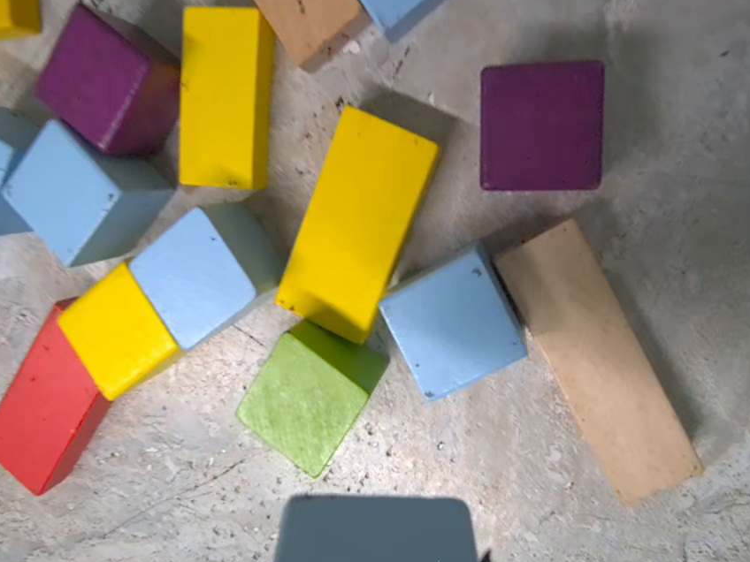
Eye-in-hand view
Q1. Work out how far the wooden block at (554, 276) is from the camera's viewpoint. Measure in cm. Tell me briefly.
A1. 16.5 centimeters, roughly.

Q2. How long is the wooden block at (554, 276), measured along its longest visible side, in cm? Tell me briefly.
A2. 7.5 centimeters, roughly.

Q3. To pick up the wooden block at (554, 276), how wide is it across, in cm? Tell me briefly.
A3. Something like 2.4 centimeters.

